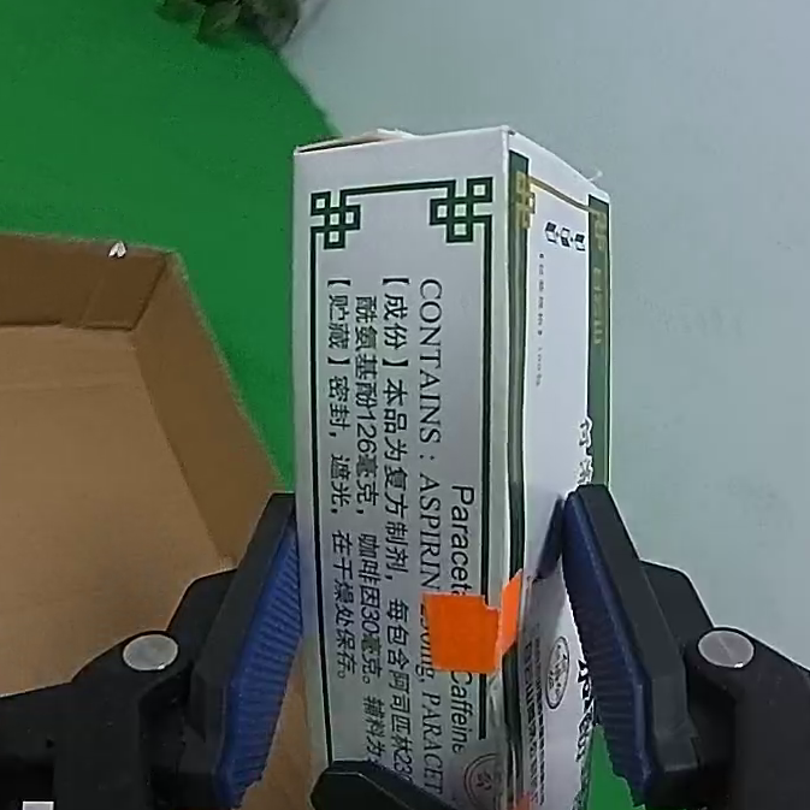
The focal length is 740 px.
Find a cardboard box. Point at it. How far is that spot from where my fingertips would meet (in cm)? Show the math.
Where the fingertips would meet: at (436, 512), depth ≈ 13.1 cm
Cardboard box: at (449, 265), depth ≈ 10.2 cm
Ahead = object depth − fingertip depth = 10.2 − 13.1 = -2.9 cm
Right of the fingertips ≈ 0.2 cm
Down from the fingertips ≈ -4.2 cm
Total distance = √(ahead² + right² + down²) = √((-2.9)² + 0.2² + (-4.2)²) = 5.1 cm
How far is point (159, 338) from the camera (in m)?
0.432
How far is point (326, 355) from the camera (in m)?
0.109
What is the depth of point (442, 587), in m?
0.100
